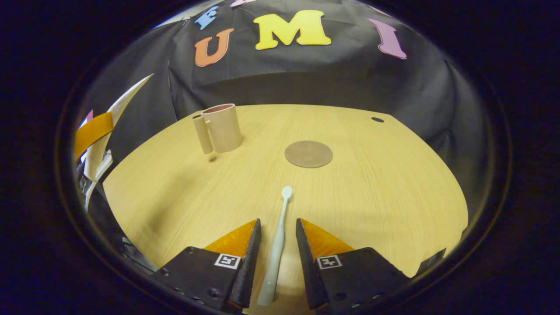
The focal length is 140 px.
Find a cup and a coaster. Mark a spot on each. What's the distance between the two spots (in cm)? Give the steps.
Cup: pixel (220, 127), depth ≈ 25.5 cm
Coaster: pixel (308, 153), depth ≈ 26.8 cm
Difference across the image ≈ 18.4 cm
Depth difference = 26.8 - 25.5 = 1.3 cm
Total distance = sqrt(difference across the image^2 + depth difference^2) = sqrt(18.4^2 + 1.3^2) = 18.4 cm
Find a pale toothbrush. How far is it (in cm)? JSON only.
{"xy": [276, 245], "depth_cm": 12.2}
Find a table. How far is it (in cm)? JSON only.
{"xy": [372, 197], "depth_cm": 16.9}
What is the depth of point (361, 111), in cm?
52.7
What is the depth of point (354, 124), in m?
0.400
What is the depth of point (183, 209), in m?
0.168
